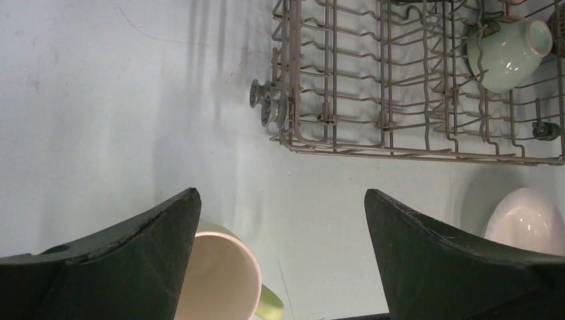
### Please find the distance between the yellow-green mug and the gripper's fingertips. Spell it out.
Five inches

